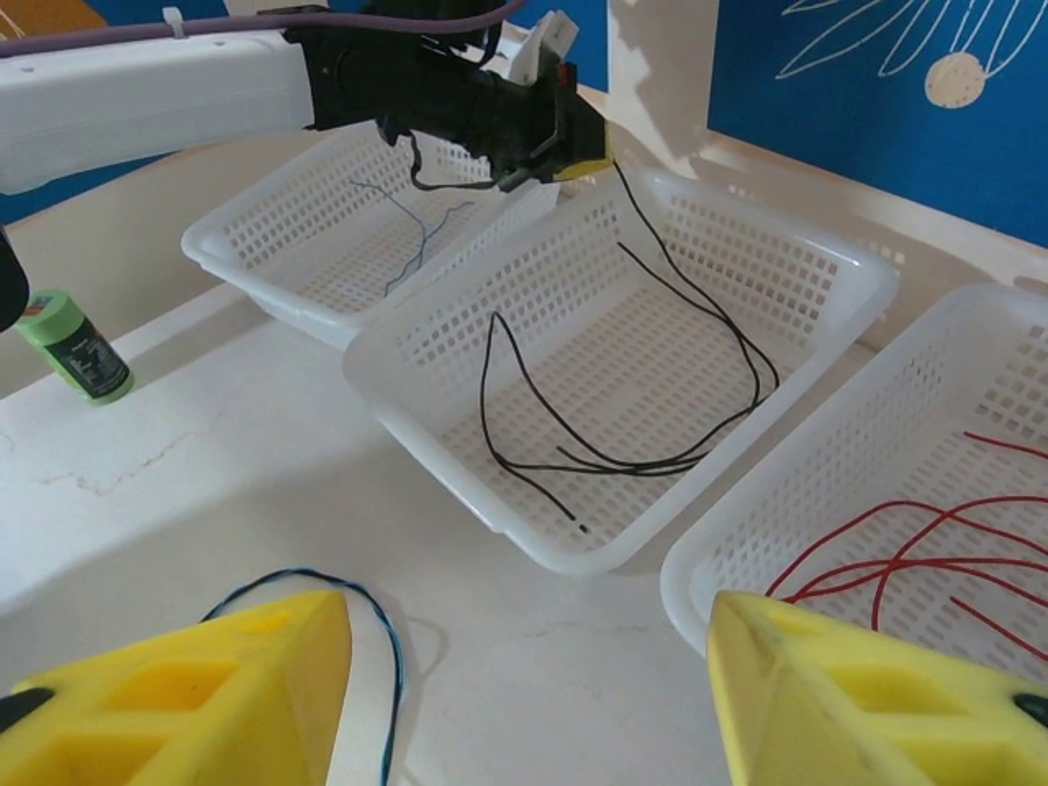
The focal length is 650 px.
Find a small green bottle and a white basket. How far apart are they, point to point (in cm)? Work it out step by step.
Small green bottle: at (53, 323), depth ≈ 54.8 cm
White basket: at (634, 367), depth ≈ 56.3 cm
Gap across the image ≈ 50.3 cm
Depth gap = 56.3 - 54.8 = 1.5 cm
Total distance = sqrt(gap across the image^2 + depth gap^2) = sqrt(50.3^2 + 1.5^2) = 50.3 cm
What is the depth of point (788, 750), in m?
0.068
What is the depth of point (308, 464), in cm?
54.0
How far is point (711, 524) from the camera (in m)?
0.348
